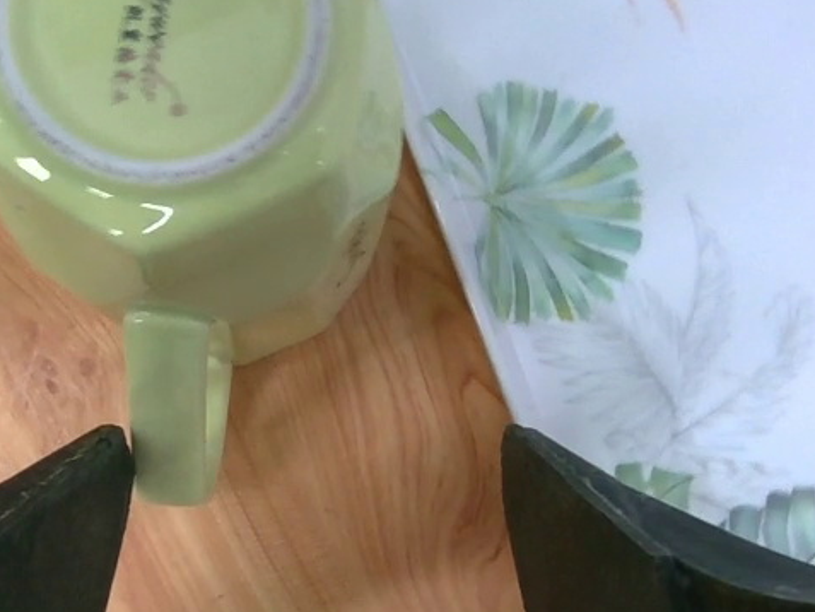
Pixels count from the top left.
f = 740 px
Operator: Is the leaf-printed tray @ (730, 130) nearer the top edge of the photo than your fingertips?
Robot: Yes.
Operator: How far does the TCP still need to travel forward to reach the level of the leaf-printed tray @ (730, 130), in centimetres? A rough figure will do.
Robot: 11cm ahead.
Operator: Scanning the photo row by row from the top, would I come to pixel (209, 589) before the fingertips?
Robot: No.
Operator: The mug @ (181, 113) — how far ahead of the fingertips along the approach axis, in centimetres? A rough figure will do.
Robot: Looks like 1cm.
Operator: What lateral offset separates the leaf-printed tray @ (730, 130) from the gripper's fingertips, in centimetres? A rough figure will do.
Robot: My estimate is 13cm right.
